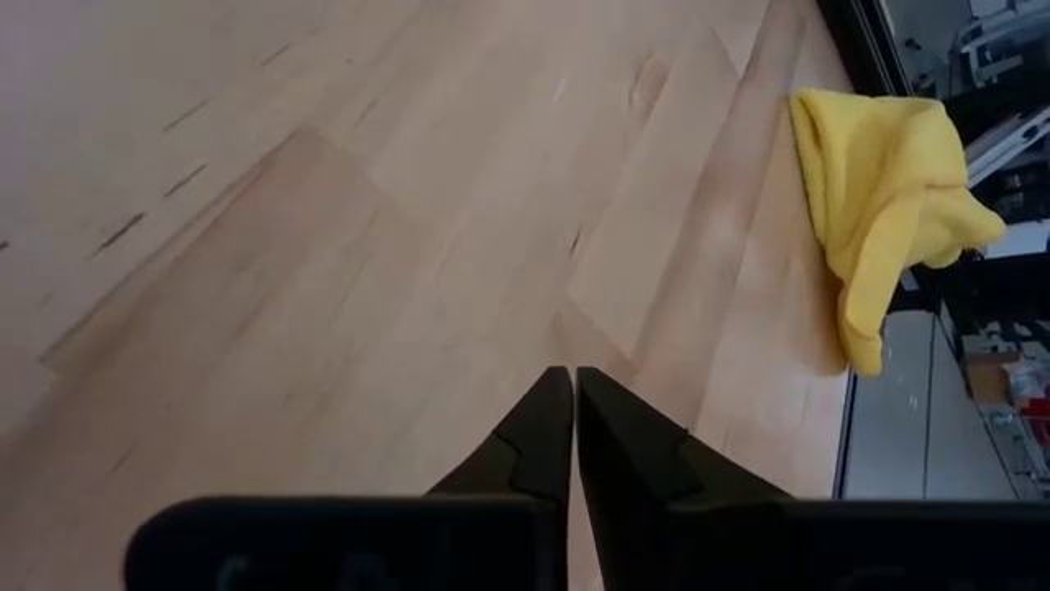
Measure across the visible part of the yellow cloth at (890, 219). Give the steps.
Real size ≈ 10.5 cm
Edges: (819, 237), (975, 198)
Size in the image = √((975 − 819)² + (237 − 198)²) = 161 px
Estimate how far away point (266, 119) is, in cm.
12.2
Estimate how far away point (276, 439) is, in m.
0.117
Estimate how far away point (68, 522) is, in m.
0.093
